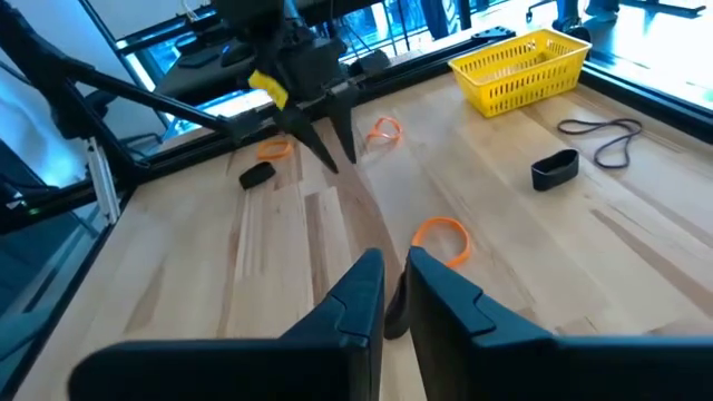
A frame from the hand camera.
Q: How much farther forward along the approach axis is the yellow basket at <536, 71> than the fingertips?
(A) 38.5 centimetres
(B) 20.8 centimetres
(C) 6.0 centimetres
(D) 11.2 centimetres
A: A
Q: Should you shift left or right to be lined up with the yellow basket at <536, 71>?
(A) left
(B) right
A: B
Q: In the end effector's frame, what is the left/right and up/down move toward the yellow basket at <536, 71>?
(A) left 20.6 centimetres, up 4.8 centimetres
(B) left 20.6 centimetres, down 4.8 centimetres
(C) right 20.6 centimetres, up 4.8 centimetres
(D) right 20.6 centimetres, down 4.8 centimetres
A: C
